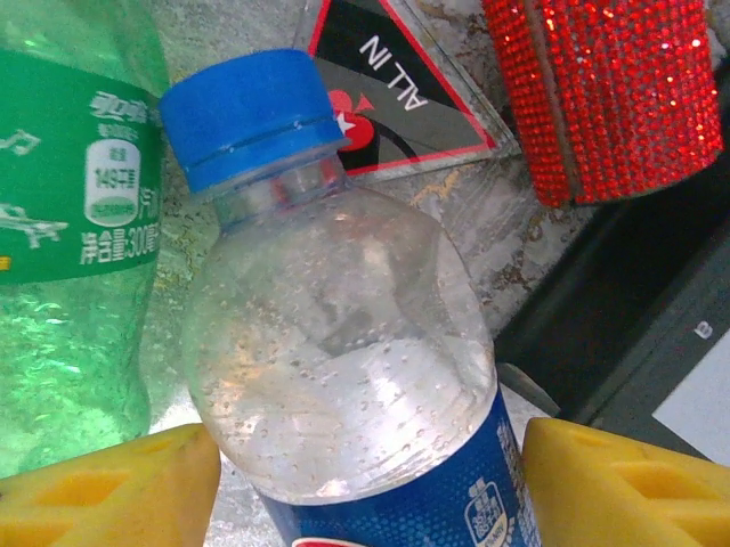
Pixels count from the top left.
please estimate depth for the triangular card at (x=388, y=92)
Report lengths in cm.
~11 cm
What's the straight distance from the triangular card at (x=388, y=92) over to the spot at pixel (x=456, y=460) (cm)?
~8 cm
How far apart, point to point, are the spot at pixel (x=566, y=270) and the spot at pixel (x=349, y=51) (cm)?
~8 cm
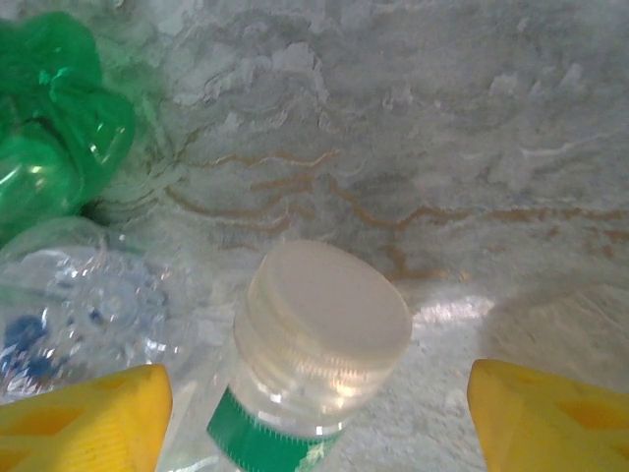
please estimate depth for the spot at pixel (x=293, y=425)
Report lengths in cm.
~9 cm
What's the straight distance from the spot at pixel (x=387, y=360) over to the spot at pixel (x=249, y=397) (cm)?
~3 cm
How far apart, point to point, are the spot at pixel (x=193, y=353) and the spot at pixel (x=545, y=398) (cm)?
~13 cm
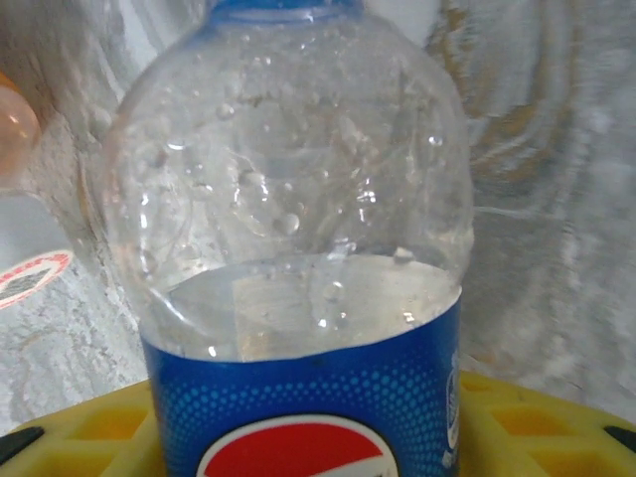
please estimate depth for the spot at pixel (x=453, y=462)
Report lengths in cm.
~6 cm
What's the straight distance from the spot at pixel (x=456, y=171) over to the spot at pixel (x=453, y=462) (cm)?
~7 cm
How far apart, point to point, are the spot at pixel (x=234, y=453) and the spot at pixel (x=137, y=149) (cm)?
~9 cm
